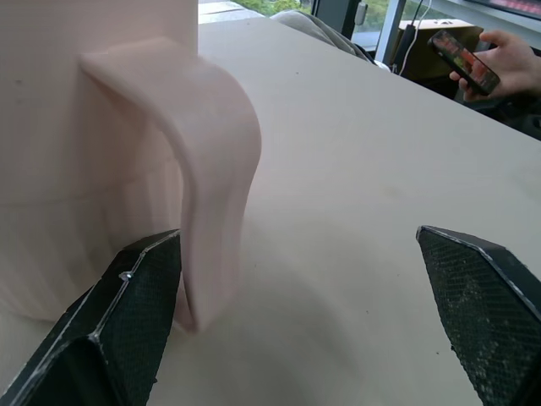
### For this image, is the camera closer to pixel (302, 309) or not, when compared with the handle located at (215, 169)?
no

### How far from the handle located at (215, 169) is pixel (59, 102) in mm?
Roughly 32 millimetres.

### How far back from pixel (59, 102) is pixel (58, 249) along the optical axis in mm?
23 millimetres farther.

### So how far away from us is pixel (243, 193) in this picture in mm?
The depth is 80 millimetres.

### So how far is pixel (172, 263) from pixel (58, 249) in mm?
Somewhere around 31 millimetres.

